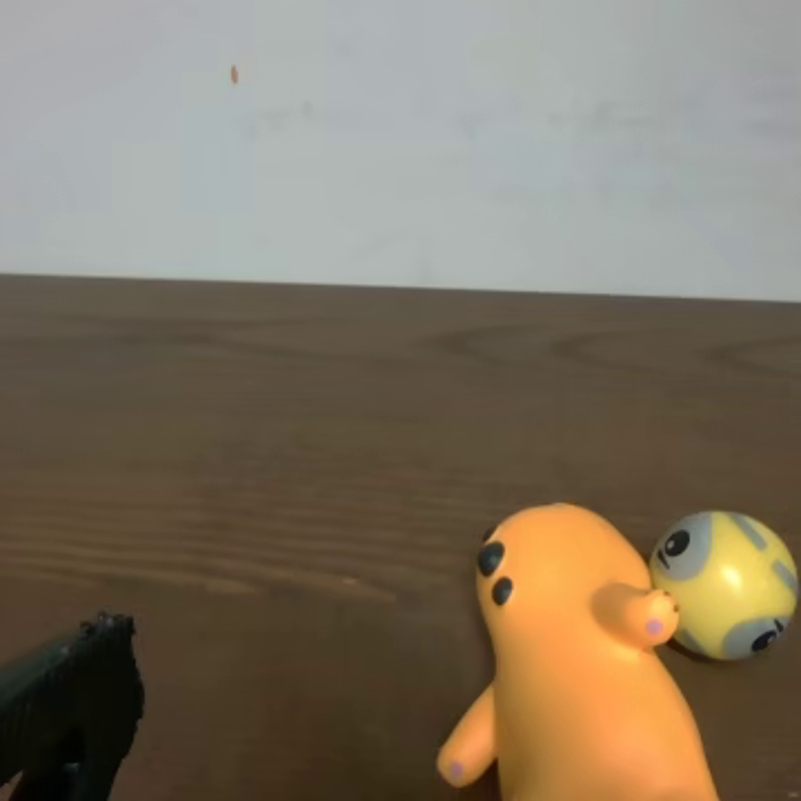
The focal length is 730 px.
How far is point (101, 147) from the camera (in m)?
0.565
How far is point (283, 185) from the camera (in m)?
0.579
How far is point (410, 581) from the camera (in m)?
0.332
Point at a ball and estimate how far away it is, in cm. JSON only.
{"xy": [726, 584], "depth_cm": 26.9}
